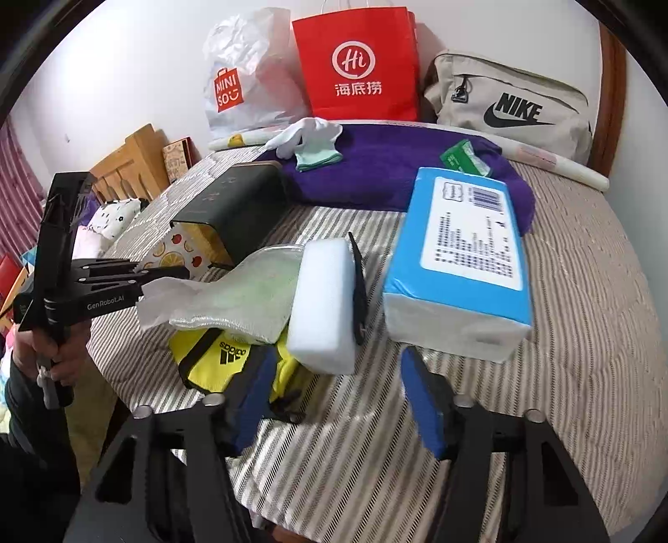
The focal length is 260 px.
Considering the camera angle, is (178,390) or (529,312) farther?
(178,390)

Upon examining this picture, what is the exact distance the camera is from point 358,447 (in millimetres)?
138

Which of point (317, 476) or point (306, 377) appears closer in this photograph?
point (317, 476)

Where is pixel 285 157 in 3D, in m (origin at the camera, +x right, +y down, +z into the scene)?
(-0.087, -0.207, 0.377)

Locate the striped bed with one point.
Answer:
(564, 334)

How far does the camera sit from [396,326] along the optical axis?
6.26 inches

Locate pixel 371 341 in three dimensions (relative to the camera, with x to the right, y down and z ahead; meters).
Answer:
(0.024, 0.041, 0.183)

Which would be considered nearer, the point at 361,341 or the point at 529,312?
the point at 529,312

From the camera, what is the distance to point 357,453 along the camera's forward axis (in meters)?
0.135

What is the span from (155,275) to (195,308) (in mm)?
73

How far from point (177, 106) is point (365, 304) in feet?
3.194

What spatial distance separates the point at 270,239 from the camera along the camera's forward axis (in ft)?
0.895

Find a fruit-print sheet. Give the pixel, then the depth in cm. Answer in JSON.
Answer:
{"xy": [175, 255], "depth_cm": 21.5}

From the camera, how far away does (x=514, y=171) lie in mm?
221

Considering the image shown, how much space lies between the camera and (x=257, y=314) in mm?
149

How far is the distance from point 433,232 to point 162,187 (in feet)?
3.553

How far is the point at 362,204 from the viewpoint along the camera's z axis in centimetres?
27.7

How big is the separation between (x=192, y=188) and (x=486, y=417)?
54.1 cm

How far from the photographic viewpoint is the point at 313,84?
42.1 centimetres
